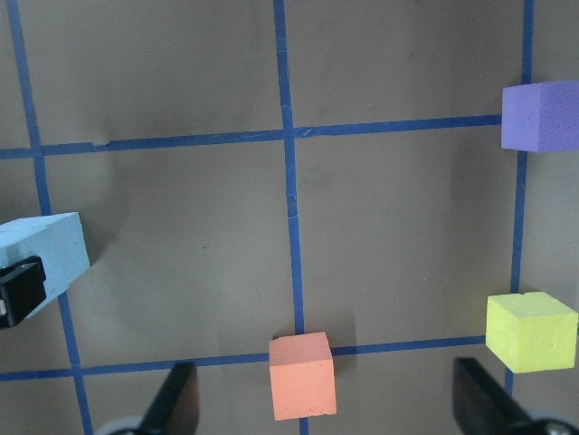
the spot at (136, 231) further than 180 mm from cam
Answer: yep
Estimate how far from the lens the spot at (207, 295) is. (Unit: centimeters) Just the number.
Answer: 44.3
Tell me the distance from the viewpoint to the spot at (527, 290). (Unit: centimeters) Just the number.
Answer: 45.6
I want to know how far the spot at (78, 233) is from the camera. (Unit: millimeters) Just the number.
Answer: 413
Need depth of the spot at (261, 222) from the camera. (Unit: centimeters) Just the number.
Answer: 42.8
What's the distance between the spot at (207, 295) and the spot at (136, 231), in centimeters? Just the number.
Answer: 9.8
